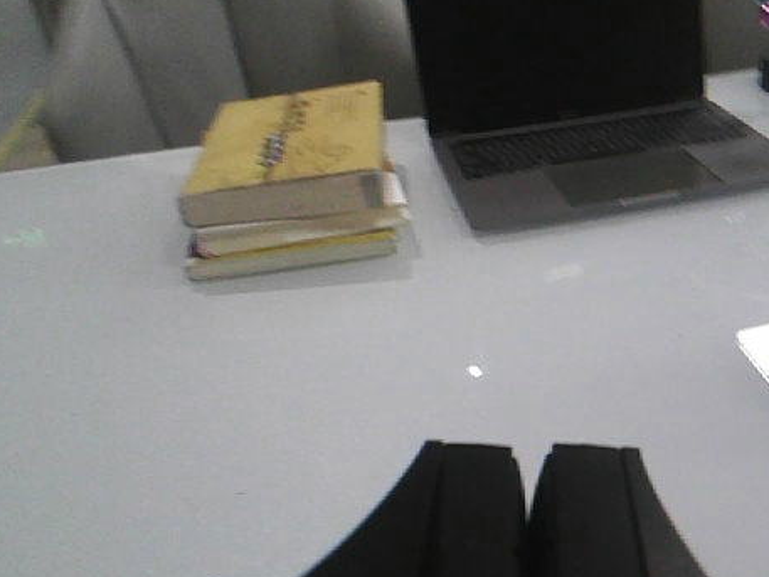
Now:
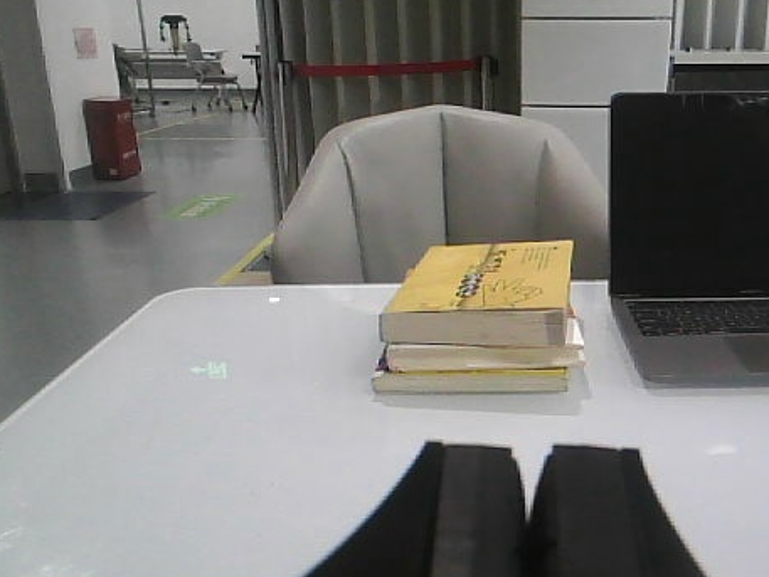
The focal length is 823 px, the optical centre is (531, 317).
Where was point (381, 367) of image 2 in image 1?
[192, 254]
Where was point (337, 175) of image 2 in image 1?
[100, 22]
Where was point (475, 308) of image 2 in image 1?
[283, 179]
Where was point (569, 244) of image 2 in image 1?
[376, 86]
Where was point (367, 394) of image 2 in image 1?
[184, 285]
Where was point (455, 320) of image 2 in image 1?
[263, 195]
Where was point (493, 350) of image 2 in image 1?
[312, 221]
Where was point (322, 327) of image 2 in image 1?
[118, 209]
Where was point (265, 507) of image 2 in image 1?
[92, 431]
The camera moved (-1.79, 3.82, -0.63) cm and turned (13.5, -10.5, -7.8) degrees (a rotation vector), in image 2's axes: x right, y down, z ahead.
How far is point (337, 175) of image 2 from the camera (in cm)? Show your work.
Match in image 1: (100, 22)
Lens distortion: small
Without the rotation = (100, 22) rotated by (-13.5, 10.5, 7.8) degrees = (321, 201)
Disparity in y = 201 − 175 = 26 px
Pixels from centre = 201 − 317 = -116 px
Depth = (focal length × move down − pixels from centre × move ahead) ÷ disparity = (823 × 3.82 − (-116) × (-0.63)) ÷ 26 = (3143.86 − 73.08) ÷ 26 = 3070.78 ÷ 26 = 118.1 cm
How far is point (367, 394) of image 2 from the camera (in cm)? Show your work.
Match in image 1: (184, 285)
Lens distortion: small
Without the rotation = (184, 285) rotated by (-13.5, 10.5, 7.8) degrees = (342, 442)
Disparity in y = 442 − 394 = 48 px
Pixels from centre = 442 − 317 = 125 px
Depth = (focal length × move down − pixels from centre × move ahead) ÷ disparity = (823 × 3.82 − 125 × (-0.63)) ÷ 48 = (3143.86 − (-78.75)) ÷ 48 = 3222.61 ÷ 48 = 67.1 cm
